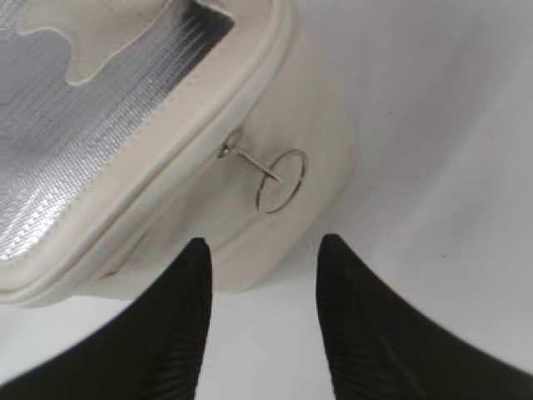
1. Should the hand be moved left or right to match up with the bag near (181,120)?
Left.
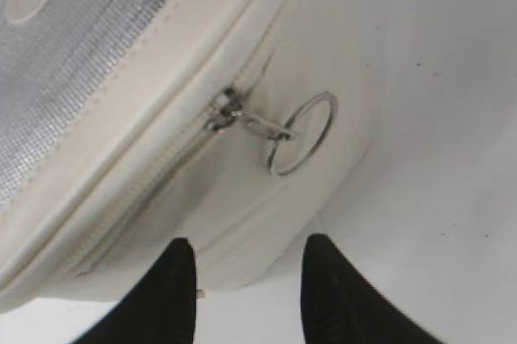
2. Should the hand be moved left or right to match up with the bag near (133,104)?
Left.
